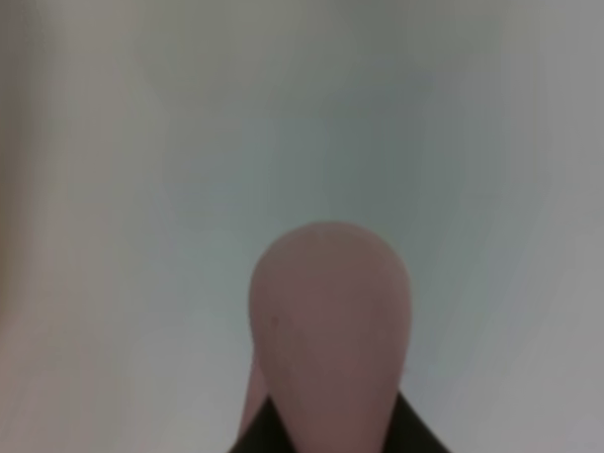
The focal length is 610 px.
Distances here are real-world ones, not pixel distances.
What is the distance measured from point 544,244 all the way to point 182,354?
0.669ft

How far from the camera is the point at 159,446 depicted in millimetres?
329

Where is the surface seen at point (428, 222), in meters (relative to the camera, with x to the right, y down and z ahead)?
(0.068, -0.002, 0.332)

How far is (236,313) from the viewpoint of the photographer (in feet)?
1.075

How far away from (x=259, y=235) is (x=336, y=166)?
0.055 meters

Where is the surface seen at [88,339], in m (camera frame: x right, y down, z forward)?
(-0.112, 0.059, 0.326)

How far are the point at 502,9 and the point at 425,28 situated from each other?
0.043m

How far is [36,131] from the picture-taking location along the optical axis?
1.057 feet

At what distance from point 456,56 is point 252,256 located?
0.153 m

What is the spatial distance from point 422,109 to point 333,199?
6.8 cm

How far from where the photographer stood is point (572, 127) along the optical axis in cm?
33.5

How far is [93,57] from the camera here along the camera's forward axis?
1.059 feet

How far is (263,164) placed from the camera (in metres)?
0.327

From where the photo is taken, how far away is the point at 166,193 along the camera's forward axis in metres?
0.325

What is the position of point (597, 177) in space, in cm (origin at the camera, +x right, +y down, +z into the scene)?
(16.1, -2.7, 33.7)

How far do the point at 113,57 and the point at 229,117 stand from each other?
0.217 feet

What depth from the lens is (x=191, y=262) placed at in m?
0.326

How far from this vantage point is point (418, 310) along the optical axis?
0.333m
